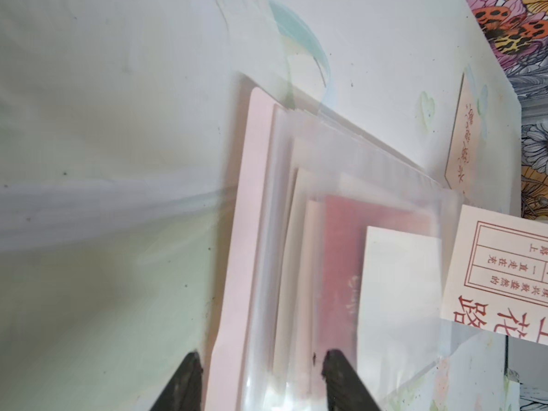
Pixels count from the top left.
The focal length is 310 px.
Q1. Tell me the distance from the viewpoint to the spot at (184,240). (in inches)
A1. About 4.8 inches

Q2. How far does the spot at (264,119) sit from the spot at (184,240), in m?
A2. About 0.067 meters

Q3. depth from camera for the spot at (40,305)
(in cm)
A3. About 9.0 centimeters

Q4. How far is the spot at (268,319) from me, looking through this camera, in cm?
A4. About 14.9 centimeters

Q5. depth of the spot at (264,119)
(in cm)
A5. About 15.1 centimeters

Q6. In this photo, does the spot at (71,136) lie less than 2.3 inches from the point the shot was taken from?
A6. No

